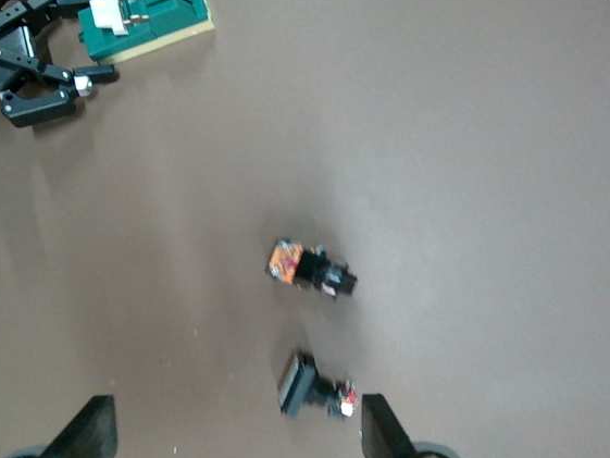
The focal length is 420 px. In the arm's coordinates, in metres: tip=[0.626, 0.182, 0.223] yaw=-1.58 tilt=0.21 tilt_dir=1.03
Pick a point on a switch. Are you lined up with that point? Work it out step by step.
Switch: pixel (159, 14)
Going straight down, the gripper lands at: (296, 315)
Offset right in the picture ≈ -0.111 m
Offset up in the picture ≈ 0.270 m
Picture right, in the arm's axes = (cos(yaw), sin(yaw)) = (cos(-1.58), sin(-1.58)) = (-0.009, -1.000)
Picture up, in the arm's axes = (-sin(yaw), cos(yaw)) = (1.000, -0.009)
Move = offset right * picture right + offset up * picture up = -0.111 * (-0.009, -1.000) + 0.270 * (1.000, -0.009) = (0.271, 0.109) m
New position = tip + move = (0.626, 0.182) + (0.271, 0.109) = (0.897, 0.291) m
Distance to move = sqrt(0.271^2 + 0.109^2) = 0.292 m
Lined up (within 0.02 m)? 0.292 >= 0.02, so no
